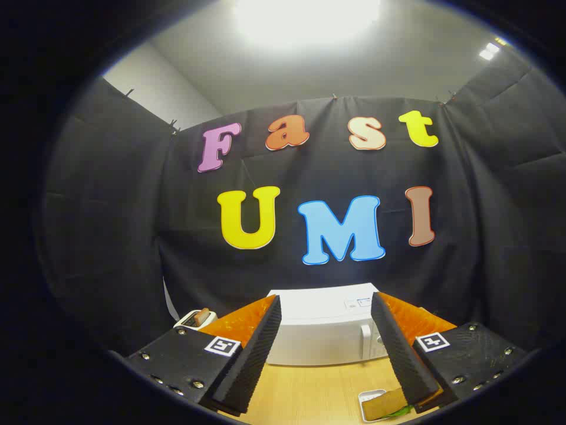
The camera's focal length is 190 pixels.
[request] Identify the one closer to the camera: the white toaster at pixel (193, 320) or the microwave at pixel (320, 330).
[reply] the microwave
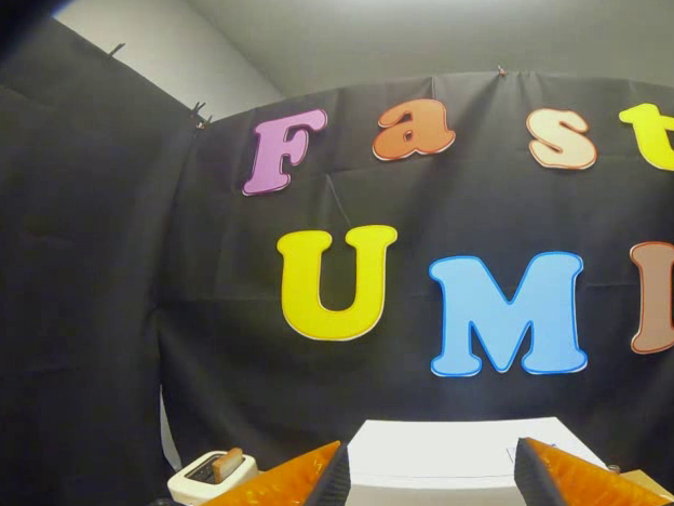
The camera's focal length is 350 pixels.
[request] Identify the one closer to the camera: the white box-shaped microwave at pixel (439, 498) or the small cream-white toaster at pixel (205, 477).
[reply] the white box-shaped microwave
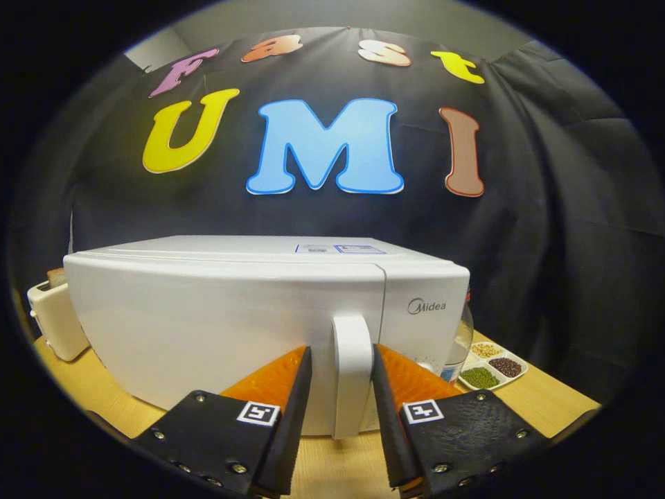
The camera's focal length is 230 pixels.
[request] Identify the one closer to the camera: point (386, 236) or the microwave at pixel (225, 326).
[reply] the microwave at pixel (225, 326)
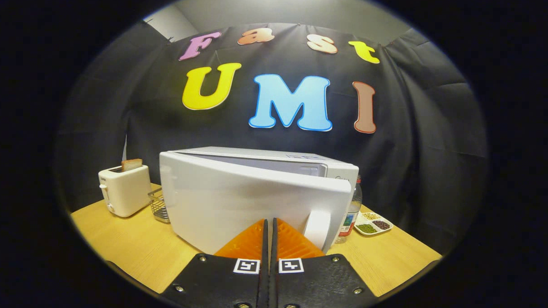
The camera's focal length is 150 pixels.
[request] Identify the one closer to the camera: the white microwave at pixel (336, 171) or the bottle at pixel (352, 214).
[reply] the white microwave
